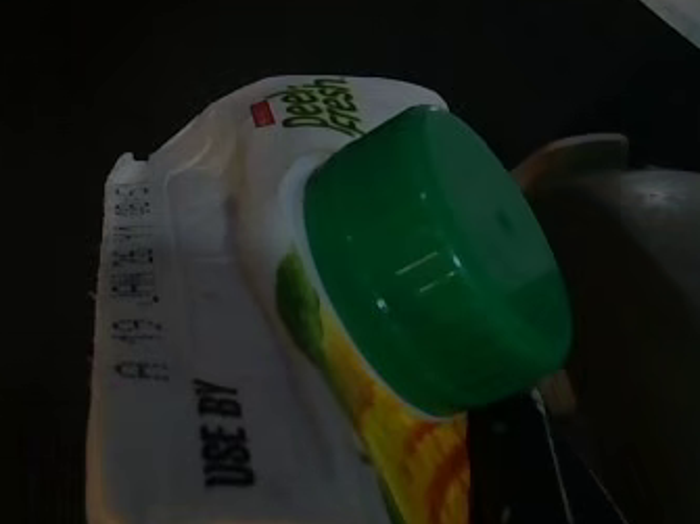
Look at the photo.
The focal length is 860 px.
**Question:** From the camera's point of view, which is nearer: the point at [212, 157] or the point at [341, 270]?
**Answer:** the point at [341, 270]

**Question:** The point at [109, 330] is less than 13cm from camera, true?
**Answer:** yes

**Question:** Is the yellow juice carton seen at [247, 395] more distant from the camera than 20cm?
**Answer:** no

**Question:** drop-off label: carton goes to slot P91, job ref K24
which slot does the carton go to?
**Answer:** Slot P91

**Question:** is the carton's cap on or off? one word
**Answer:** On

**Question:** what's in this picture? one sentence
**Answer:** A white drink carton with a green cap, fruit artwork and a USE BY stamp sits in a dark scene, with a greyish rounded object partly visible on the right.

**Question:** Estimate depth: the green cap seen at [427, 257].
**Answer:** 6.7cm

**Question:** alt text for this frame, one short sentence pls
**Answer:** Dim close-up of the top of a drink carton with a screw cap and a printed date.

